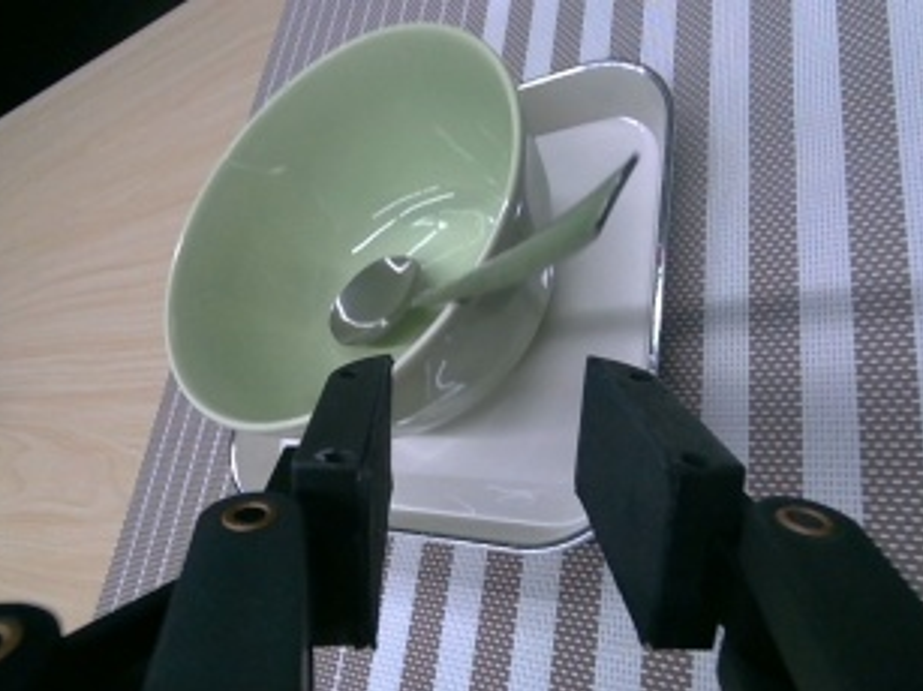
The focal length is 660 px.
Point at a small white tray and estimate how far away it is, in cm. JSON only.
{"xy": [482, 473], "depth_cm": 19.4}
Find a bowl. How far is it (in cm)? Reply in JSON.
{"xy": [374, 169], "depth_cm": 21.8}
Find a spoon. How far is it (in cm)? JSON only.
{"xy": [383, 292], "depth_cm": 21.8}
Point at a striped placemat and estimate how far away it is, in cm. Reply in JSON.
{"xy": [843, 325], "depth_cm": 15.6}
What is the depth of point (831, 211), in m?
0.167
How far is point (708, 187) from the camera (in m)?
0.189
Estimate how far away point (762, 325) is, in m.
0.166
